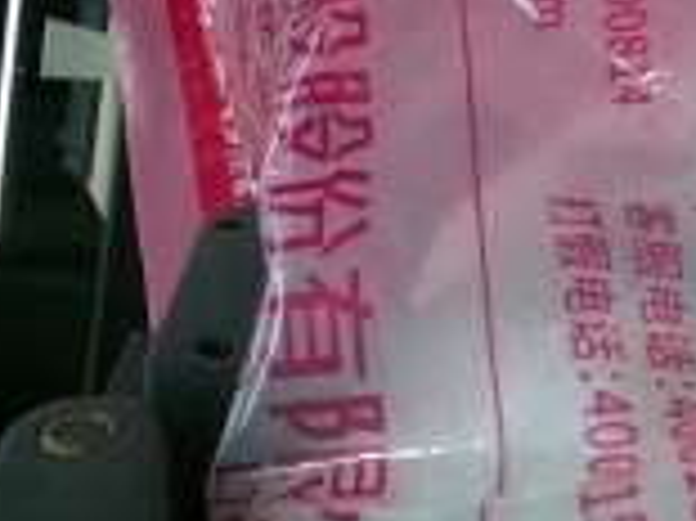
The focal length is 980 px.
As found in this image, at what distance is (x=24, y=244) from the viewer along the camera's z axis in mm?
1568

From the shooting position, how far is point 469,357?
0.093m

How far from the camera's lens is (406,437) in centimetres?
9.0

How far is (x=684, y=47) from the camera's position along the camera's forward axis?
0.109 metres

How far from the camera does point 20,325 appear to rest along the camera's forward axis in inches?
66.35

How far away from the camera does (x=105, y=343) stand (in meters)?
1.191

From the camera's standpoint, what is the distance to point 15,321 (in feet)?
5.512

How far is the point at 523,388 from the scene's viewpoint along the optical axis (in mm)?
91

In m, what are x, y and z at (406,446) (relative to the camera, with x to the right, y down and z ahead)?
(0.005, 0.017, 0.089)

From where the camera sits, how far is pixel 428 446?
0.089 metres
